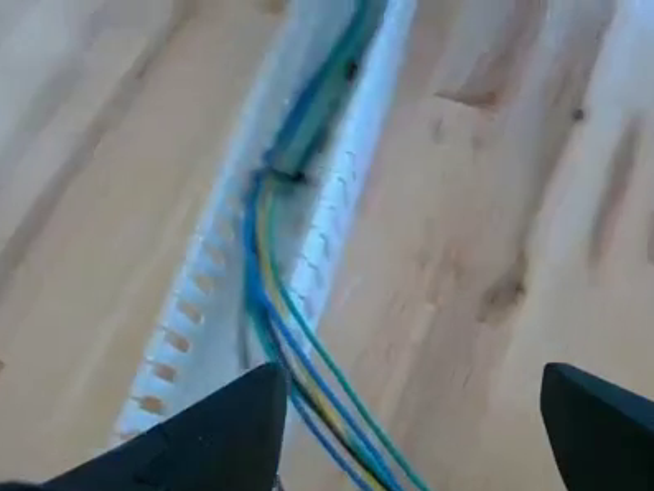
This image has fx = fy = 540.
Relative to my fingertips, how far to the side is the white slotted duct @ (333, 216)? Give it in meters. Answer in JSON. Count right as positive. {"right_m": -0.025}
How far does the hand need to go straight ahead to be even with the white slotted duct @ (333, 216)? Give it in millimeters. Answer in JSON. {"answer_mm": 174}
